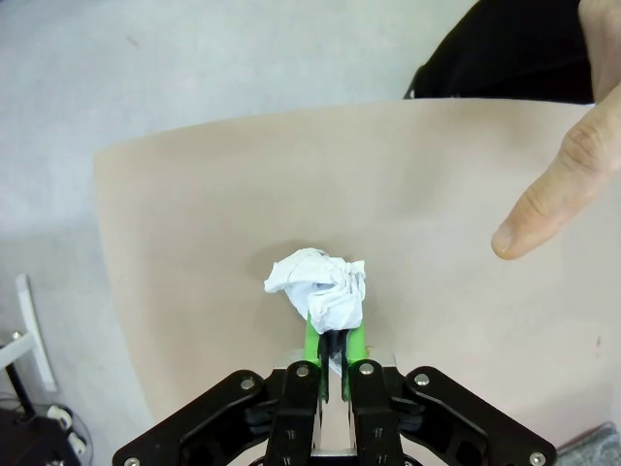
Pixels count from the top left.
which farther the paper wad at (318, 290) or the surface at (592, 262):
The surface at (592, 262)
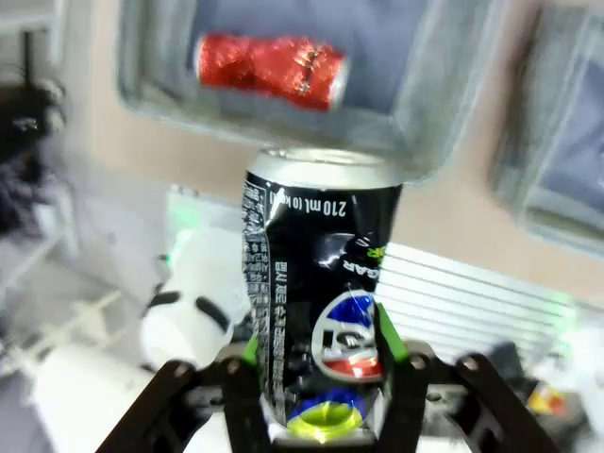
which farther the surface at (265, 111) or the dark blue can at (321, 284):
The surface at (265, 111)
